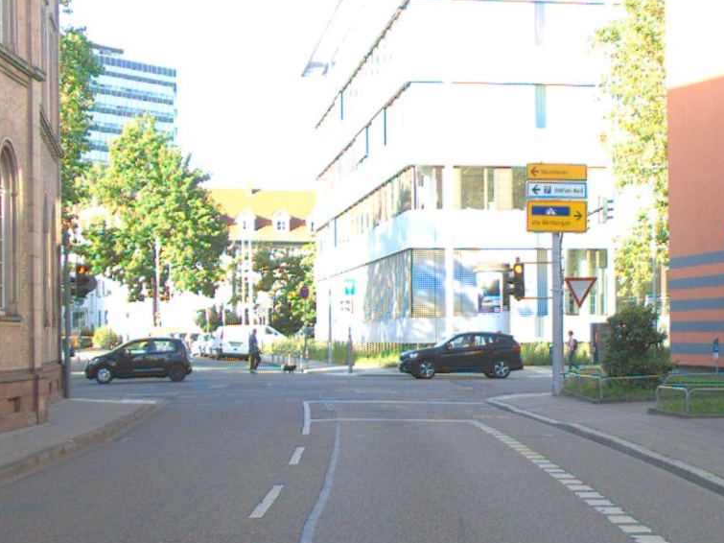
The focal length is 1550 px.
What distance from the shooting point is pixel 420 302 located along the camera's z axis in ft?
240

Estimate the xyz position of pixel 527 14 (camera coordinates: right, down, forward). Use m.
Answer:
(7.97, -11.71, 74.18)

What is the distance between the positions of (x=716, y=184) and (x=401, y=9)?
127 ft

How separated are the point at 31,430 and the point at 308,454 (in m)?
7.72

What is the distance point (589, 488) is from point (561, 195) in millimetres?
22252

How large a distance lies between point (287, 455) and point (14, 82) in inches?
383

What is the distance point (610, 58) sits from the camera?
203ft

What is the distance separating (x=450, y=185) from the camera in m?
69.3

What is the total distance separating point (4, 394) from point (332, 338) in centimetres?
5067

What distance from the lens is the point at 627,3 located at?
2471 inches

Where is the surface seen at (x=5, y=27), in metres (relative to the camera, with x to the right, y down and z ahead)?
(-6.05, -3.95, 27.14)

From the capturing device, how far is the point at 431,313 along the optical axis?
7310cm

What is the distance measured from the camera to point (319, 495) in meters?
14.9

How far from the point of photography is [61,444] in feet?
76.6

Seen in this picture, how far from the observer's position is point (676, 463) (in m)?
17.8

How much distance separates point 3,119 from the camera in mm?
26120

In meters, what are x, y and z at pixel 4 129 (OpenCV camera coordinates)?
(-5.84, -2.20, 26.11)

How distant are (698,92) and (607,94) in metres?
24.4
